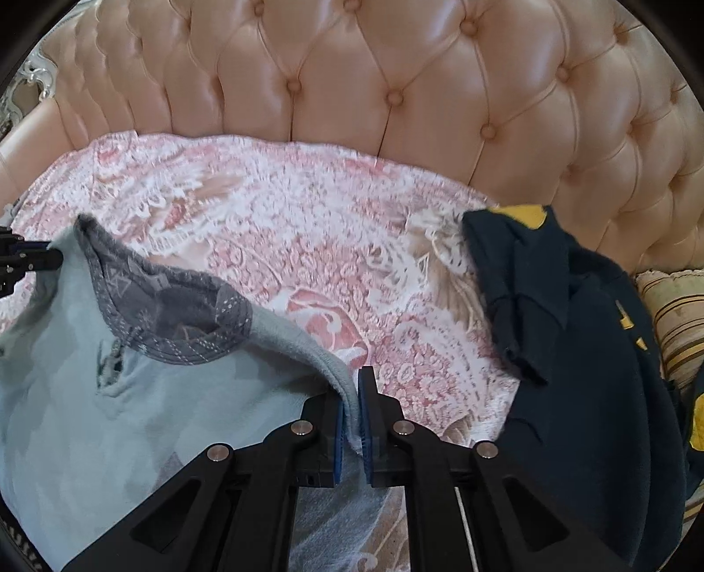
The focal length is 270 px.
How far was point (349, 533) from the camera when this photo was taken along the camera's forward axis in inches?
3.80

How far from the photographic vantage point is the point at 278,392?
0.123 meters

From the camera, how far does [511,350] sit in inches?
6.51

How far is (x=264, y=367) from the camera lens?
125mm

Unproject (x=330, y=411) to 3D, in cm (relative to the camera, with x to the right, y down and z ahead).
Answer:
(-0.6, 4.1, 9.5)

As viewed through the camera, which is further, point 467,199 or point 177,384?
point 467,199

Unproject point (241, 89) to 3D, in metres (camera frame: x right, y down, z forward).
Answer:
(-0.166, -0.333, 0.302)

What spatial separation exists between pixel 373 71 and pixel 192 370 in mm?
380

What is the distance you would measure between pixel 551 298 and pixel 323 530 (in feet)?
0.771

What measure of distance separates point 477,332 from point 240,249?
0.637 ft

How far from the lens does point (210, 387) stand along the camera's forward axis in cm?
12.5

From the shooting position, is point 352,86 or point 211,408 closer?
point 211,408

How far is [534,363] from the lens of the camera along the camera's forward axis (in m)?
0.158

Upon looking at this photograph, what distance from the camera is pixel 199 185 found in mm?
244

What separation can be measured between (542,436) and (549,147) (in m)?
0.364

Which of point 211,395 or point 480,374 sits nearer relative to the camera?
point 211,395

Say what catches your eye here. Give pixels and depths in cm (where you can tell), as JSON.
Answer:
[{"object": "striped cushion", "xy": [678, 325]}, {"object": "shirt", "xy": [154, 417], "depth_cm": 11.0}, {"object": "tufted peach headboard", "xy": [396, 88], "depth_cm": 27.1}, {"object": "bedspread", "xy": [307, 246], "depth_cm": 20.7}, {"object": "collar", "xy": [175, 317]}]

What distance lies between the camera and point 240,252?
0.638ft
